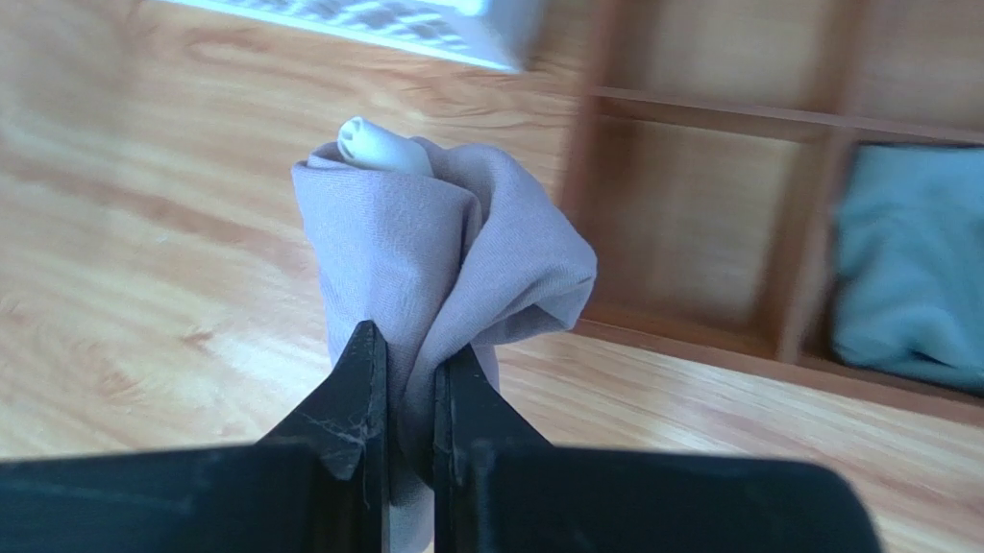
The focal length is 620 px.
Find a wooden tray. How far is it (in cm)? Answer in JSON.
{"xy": [799, 41], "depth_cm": 24.3}
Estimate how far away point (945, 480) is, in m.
0.242
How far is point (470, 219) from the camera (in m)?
0.132
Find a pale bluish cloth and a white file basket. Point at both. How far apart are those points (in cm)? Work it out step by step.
Pale bluish cloth: at (941, 217), depth ≈ 21.4 cm
White file basket: at (471, 27), depth ≈ 22.5 cm
Difference across the image ≈ 17.8 cm
Depth difference = 22.5 − 21.4 = 1.1 cm
Total distance = √(difference across the image² + depth difference²) = √(17.8² + 1.1²) = 17.8 cm
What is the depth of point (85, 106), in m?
0.358
